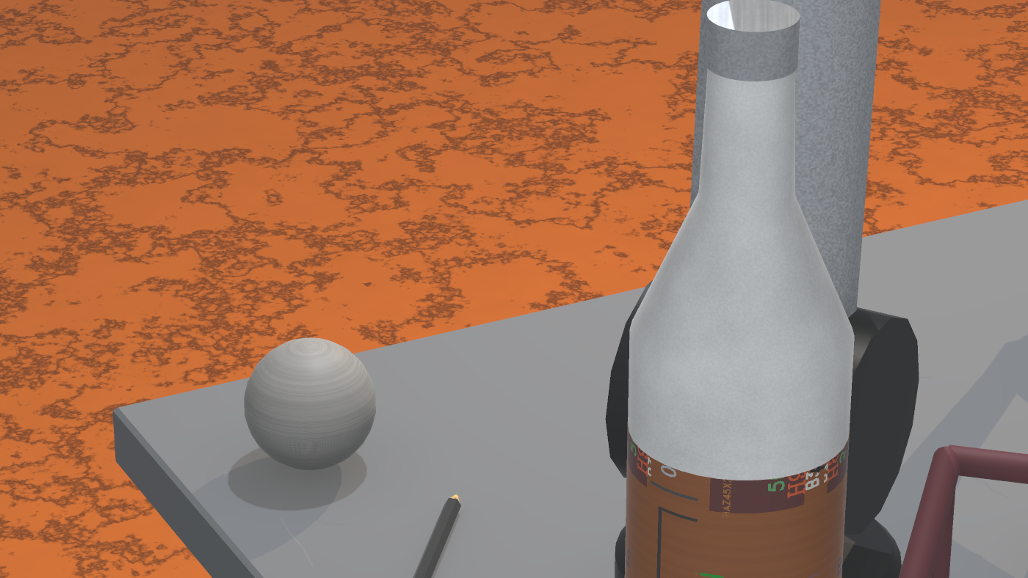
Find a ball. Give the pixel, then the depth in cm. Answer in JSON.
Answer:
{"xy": [310, 403], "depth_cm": 133.5}

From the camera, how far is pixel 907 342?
1207 millimetres

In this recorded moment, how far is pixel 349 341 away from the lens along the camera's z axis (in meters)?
3.124

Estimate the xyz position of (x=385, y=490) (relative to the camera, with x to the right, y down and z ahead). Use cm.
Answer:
(-5.5, 8.6, 135.4)

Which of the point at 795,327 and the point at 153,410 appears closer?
the point at 795,327

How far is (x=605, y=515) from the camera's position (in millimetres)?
1335

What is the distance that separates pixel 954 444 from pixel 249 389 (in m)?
0.309

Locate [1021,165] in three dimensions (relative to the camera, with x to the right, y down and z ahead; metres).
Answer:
(0.562, -0.137, 3.514)

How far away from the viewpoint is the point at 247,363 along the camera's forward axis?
10.110ft

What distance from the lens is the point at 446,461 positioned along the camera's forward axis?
1.377 m

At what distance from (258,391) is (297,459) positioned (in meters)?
0.033

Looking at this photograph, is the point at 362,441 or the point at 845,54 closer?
the point at 845,54

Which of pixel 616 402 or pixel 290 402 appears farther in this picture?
pixel 290 402

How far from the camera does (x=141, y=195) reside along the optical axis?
3438 mm

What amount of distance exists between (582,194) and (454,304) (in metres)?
0.302

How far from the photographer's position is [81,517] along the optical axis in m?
2.813

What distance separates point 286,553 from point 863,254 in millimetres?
393

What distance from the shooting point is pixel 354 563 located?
51.14 inches
